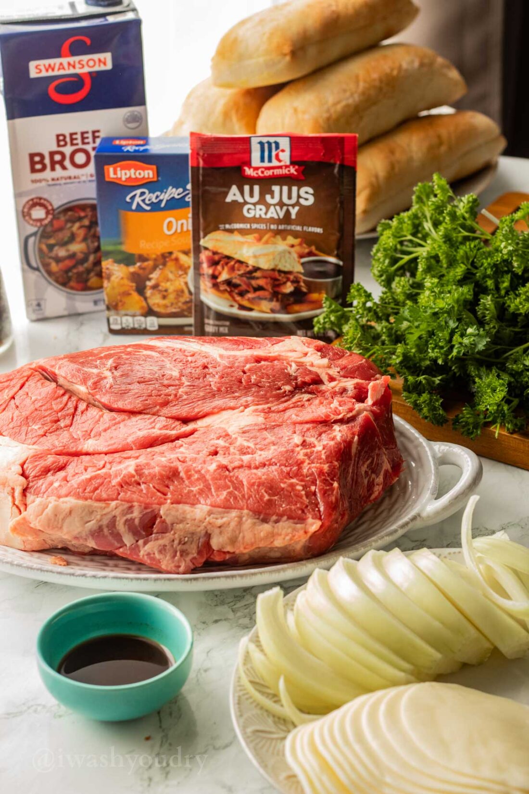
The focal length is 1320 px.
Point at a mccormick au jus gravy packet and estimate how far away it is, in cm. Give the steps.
Pixel: (270, 231)
Edges: (249, 334), (292, 134)
Apparent size = sqrt((292 - 249)**2 + (334 - 134)**2) = 205 px
Real size ~ 13.7 cm
Distance from the camera = focal length * real size / apparent size = 1320 * 13.7 / 205 = 88.2 cm
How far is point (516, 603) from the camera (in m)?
0.58
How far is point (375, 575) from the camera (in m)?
0.58
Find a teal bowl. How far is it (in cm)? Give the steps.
Pixel: (116, 622)
Edges: (38, 660), (192, 645)
Apparent size = sqrt((192 - 38)**2 + (660 - 645)**2) = 155 px
Real size ~ 6.7 cm
Distance from the camera = focal length * real size / apparent size = 1320 * 6.7 / 155 = 57.1 cm
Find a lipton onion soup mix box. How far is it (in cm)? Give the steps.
Pixel: (146, 233)
Edges: (140, 138), (151, 332)
Apparent size = sqrt((151 - 140)**2 + (332 - 138)**2) = 194 px
Real size ~ 13.6 cm
Distance from the camera = focal length * real size / apparent size = 1320 * 13.6 / 194 = 92.5 cm
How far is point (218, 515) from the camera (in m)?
0.64
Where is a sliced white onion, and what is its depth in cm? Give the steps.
Pixel: (384, 621)
Edges: (330, 570), (439, 673)
Apparent size = sqrt((439 - 330)**2 + (673 - 570)**2) = 150 px
Real size ~ 6.4 cm
Distance from the camera = focal length * real size / apparent size = 1320 * 6.4 / 150 = 56.3 cm
